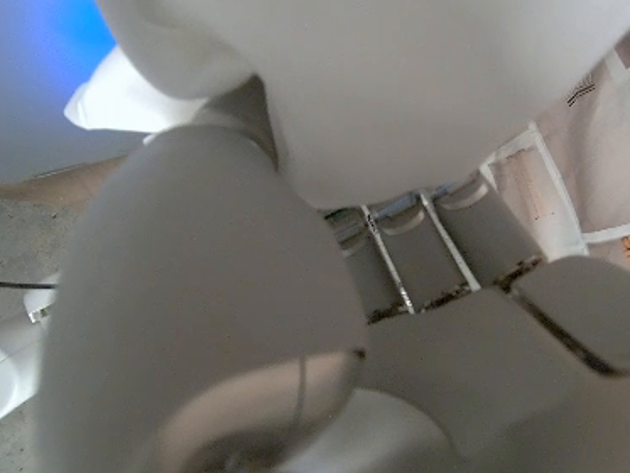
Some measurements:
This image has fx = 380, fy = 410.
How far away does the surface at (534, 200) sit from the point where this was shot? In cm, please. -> 71.5 cm
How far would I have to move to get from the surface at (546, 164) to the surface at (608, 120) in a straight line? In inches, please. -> 5.5 in
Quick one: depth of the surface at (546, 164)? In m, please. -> 0.660 m
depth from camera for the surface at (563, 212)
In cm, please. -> 66.7 cm
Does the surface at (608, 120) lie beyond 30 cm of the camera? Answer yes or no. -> Yes
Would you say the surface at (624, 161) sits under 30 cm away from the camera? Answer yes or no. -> No
